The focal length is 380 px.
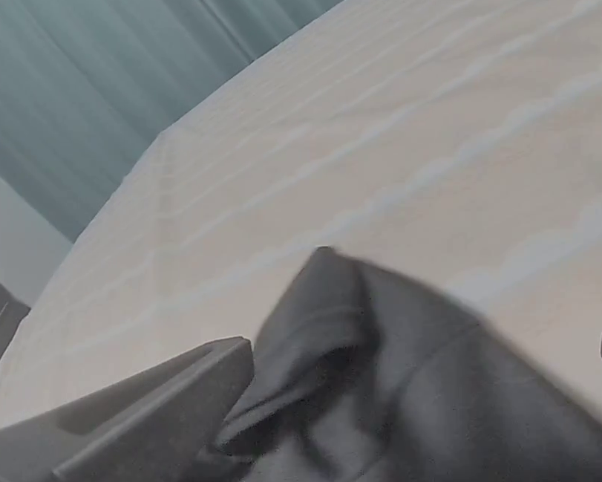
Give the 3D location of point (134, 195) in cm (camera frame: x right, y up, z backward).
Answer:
(-32.0, 7.5, -74.2)

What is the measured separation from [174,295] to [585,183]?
277mm

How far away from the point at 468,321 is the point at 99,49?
176.2 cm

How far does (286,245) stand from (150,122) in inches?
63.97

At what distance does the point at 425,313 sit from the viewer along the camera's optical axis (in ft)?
0.398

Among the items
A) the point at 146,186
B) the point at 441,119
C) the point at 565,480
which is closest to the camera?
the point at 565,480

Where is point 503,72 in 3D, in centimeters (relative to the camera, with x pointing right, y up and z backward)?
(11.5, 9.5, -18.5)

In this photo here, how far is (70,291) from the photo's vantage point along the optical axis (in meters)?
0.584

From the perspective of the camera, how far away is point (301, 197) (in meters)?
0.258

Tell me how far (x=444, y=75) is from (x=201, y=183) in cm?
30.8

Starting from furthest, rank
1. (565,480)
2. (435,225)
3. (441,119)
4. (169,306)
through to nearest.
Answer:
(169,306), (441,119), (435,225), (565,480)

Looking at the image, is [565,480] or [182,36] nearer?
[565,480]

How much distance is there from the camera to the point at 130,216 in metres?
0.628

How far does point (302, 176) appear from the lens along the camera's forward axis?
279mm

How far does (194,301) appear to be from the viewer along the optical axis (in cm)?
27.0

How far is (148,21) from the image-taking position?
1.304 metres

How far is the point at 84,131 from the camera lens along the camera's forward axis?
5.698ft

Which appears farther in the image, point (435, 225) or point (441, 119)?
point (441, 119)

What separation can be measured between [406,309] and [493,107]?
0.396 ft

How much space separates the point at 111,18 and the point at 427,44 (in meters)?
1.496

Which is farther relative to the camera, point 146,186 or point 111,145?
point 111,145

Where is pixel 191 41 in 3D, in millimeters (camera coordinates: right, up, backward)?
(-444, 707, -1335)

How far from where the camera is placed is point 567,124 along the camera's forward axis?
5.14 inches
